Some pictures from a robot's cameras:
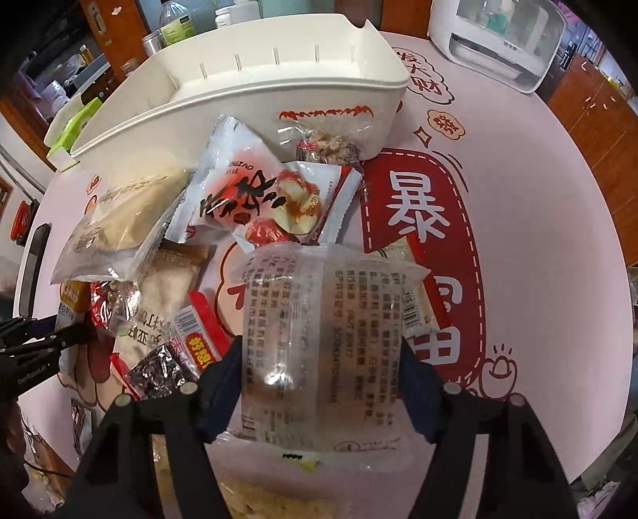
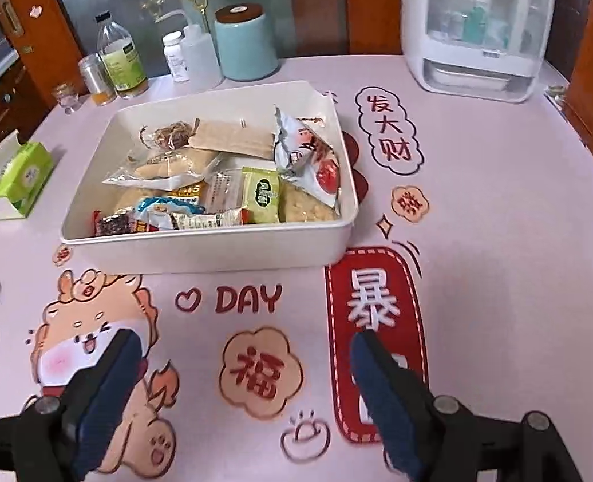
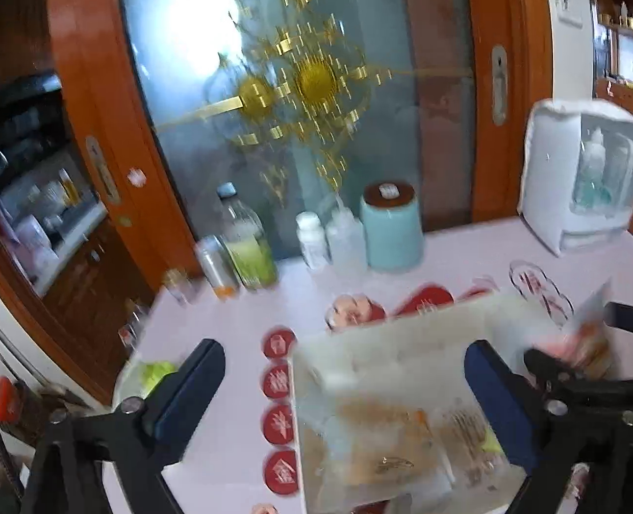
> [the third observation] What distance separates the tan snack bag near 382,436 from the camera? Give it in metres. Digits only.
0.28
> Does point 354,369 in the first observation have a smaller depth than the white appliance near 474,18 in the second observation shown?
Yes.
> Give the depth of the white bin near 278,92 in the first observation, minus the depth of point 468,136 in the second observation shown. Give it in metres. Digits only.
-0.37
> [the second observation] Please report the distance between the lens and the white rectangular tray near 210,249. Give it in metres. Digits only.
0.33
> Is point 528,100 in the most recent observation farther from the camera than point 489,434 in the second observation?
Yes.
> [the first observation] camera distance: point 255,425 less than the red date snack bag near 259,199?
Yes.
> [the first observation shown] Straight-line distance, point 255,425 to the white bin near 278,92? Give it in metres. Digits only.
0.18
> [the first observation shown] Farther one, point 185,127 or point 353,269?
point 185,127
